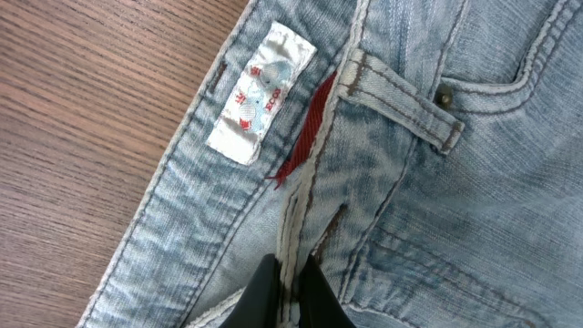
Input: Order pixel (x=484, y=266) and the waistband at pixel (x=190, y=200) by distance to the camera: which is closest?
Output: waistband at pixel (x=190, y=200)
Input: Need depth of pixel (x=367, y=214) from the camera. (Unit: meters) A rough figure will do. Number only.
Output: 0.12
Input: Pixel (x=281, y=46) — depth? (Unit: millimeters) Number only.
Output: 103
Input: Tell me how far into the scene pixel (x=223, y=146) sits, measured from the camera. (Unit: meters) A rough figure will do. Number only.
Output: 0.11
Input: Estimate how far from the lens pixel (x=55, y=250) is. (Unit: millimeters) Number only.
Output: 123
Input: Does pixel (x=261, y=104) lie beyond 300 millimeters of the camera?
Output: no
